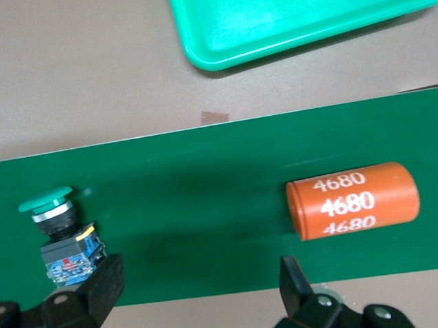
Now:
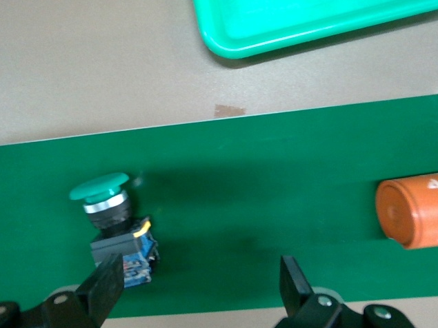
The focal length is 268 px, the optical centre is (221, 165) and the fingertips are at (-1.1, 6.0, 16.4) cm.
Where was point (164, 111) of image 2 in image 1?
[156, 120]
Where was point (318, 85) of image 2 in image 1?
[293, 89]
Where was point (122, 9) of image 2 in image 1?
[113, 30]
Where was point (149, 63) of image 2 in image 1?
[139, 77]
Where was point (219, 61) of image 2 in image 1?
[202, 73]
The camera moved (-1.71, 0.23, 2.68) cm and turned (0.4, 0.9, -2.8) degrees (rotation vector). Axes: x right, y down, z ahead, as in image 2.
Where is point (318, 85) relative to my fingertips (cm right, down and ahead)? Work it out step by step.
Match in image 1: (293, 89)
Lens distortion: small
Without the rotation = (293, 89) rotated by (-0.4, -0.9, 2.8) degrees = (292, 95)
Parallax in x = 292 - 318 = -26 px
Pixels from centre = 292 - 221 = 71 px
Depth = (focal length * move right - pixels from centre * move ahead) / parallax = (268 * (-1.71) - 71 * 2.68) / (-26) = (-458.28 - 190.28) / (-26) = -648.56 / (-26) = 24.9 cm
Right of the camera = (x - centre x) * depth / focal length = (318 - 221) * 24.9 / 268 = 9.0 cm
Down from the camera = (y - centre y) * depth / focal length = (85 - 165) * 24.9 / 268 = -7.4 cm
From the fingertips = (right, down, depth) - fingertips = (9.0, -7.4, 24.9) - (-1.1, 6.0, 16.4) = (10.1, -13.4, 8.5) cm
Would the fingertips close on that exact spot? no
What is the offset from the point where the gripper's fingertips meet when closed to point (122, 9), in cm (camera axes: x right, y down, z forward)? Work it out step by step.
Match in image 1: (113, 30)
Lens distortion: small
Without the rotation = (113, 30) rotated by (-0.4, -0.9, 2.8) degrees = (115, 26)
Parallax in y = 26 - 9 = 17 px
Pixels from centre = 26 - 165 = -139 px
Depth = (focal length * move down - pixels from centre * move ahead) / parallax = (268 * 0.23 - (-139) * 2.68) / 17 = (61.64 - (-372.52)) / 17 = 434.16 / 17 = 25.5 cm
Right of the camera: about -9.6 cm
Down from the camera: about -15.0 cm
From the fingertips = (right, down, depth) - fingertips = (-9.6, -15.0, 25.5) - (-1.1, 6.0, 16.4) = (-8.5, -21.0, 9.1) cm
Would the fingertips close on that exact spot? no
